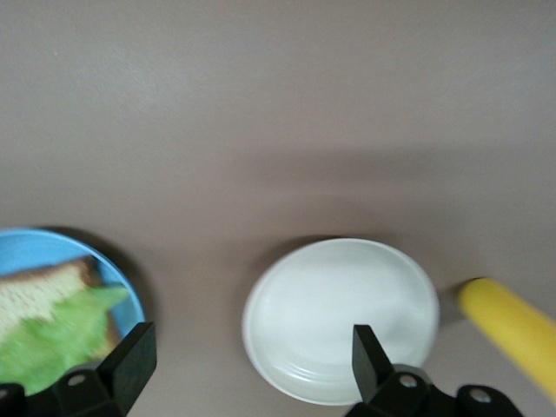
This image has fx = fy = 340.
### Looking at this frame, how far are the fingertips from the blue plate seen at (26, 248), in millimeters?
276 millimeters

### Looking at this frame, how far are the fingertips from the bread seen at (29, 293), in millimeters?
280 millimeters

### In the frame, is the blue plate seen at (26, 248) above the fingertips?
yes

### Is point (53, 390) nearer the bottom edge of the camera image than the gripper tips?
yes

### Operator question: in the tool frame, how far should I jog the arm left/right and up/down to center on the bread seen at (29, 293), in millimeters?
229 millimeters to the left, 39 millimeters down

